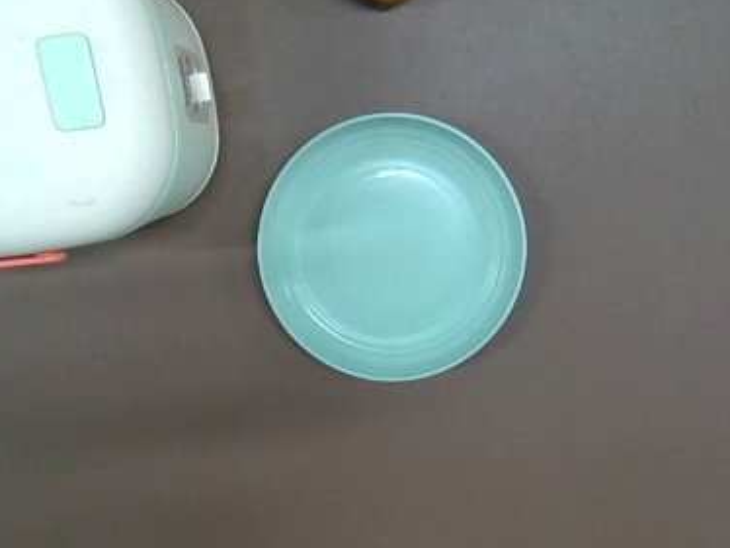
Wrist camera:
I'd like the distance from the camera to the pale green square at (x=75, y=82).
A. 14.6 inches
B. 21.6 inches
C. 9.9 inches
A
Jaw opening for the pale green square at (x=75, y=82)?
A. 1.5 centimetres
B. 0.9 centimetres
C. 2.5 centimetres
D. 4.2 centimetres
C
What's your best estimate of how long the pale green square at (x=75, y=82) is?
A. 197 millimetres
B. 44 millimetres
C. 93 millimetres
B
